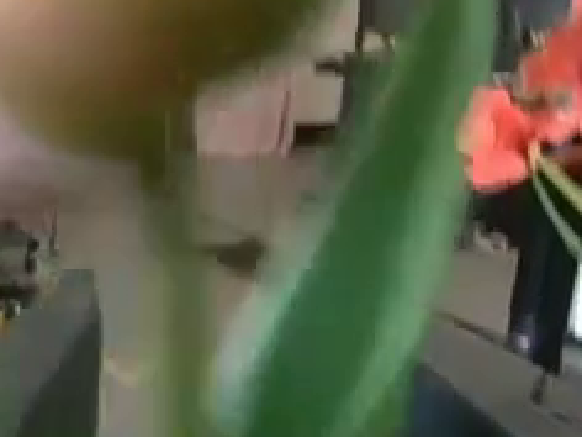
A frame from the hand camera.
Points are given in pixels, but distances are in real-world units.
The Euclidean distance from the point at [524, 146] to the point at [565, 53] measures 0.04 m.
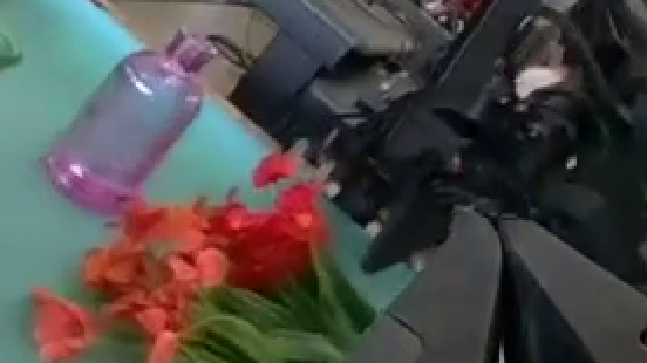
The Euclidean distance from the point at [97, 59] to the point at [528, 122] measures 0.41 m.
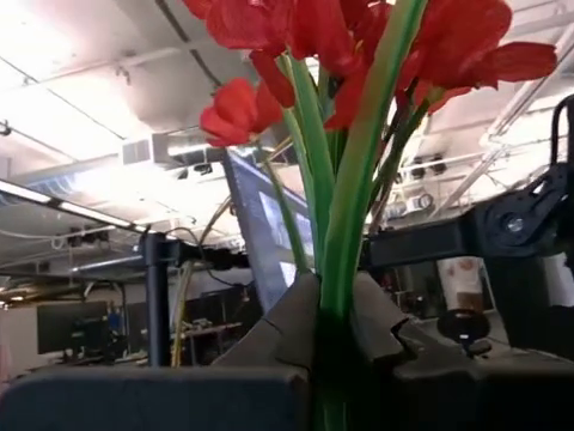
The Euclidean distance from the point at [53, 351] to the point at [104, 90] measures 2.24 m.
